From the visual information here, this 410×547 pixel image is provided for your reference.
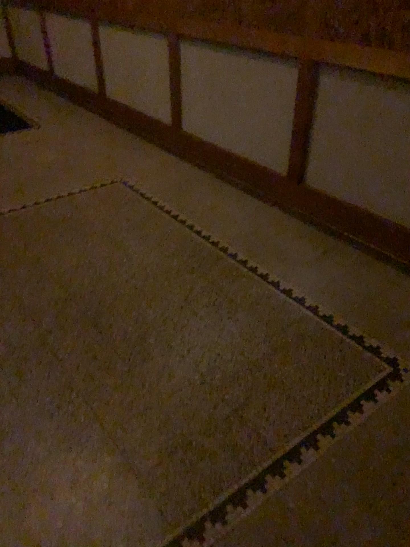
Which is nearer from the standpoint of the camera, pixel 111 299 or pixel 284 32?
pixel 111 299

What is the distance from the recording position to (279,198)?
2.88 meters

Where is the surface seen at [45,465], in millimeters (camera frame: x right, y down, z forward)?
(-509, 633, 1453)

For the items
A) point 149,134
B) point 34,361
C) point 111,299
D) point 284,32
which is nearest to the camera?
point 34,361

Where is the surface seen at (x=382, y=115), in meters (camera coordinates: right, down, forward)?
(0.85, -0.72, 2.16)

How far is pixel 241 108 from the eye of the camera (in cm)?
296

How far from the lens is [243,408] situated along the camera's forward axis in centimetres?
163

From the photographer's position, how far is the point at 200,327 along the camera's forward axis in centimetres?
198

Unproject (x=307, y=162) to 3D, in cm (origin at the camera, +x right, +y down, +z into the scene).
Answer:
(60, -61, 264)

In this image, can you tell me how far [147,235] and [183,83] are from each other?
4.63ft

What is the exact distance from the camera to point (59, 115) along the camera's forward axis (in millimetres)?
4590

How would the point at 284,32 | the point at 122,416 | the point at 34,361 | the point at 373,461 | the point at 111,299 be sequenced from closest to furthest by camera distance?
the point at 373,461 < the point at 122,416 < the point at 34,361 < the point at 111,299 < the point at 284,32

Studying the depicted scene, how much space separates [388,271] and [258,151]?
1180 millimetres

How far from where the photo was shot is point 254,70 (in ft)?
9.00

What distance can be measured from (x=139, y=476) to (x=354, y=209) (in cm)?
176

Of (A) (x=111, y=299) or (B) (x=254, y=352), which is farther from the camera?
(A) (x=111, y=299)

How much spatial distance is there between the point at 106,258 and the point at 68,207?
70 centimetres

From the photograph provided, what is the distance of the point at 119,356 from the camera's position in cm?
184

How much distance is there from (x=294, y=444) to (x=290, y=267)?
1035mm

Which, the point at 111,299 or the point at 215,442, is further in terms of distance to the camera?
the point at 111,299

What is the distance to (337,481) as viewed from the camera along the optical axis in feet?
4.59

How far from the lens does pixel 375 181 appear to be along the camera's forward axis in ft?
7.60

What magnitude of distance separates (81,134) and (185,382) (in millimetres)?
3053
